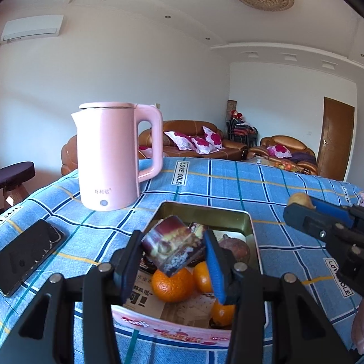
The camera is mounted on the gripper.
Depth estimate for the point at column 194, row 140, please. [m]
2.66
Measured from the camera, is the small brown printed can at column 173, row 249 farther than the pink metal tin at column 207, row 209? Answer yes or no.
no
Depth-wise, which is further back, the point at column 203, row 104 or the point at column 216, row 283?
point at column 203, row 104
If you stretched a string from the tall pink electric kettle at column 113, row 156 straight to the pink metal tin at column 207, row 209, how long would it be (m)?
0.20
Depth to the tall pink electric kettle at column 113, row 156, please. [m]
0.30
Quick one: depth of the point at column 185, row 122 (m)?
3.00
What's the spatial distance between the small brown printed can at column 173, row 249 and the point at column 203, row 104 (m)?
3.91
